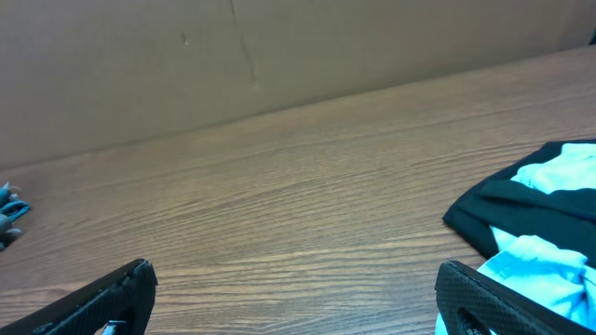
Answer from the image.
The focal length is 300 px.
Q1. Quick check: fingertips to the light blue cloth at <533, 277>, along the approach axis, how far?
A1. 87mm more.

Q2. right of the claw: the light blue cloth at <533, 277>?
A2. yes

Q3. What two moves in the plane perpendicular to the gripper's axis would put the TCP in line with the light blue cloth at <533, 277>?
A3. You'd move 166mm right and 87mm down.

